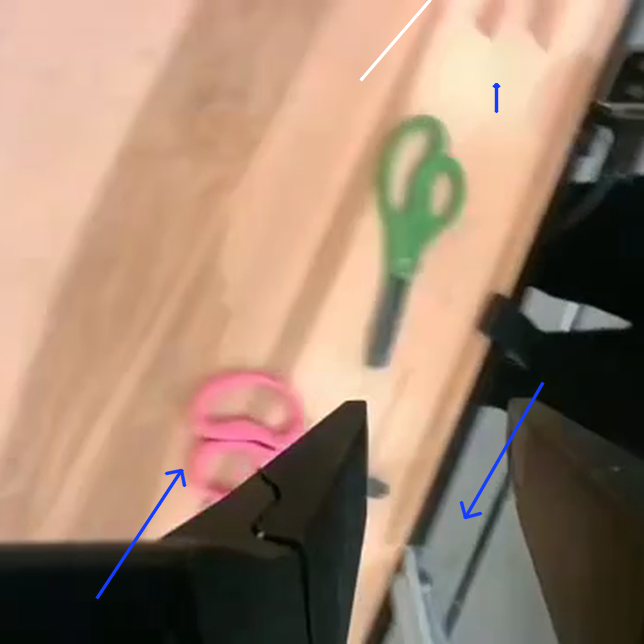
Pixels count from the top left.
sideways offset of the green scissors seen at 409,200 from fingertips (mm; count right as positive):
-3
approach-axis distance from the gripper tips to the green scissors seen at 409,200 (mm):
194
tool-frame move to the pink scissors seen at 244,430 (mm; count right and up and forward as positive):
[-76, -73, 126]
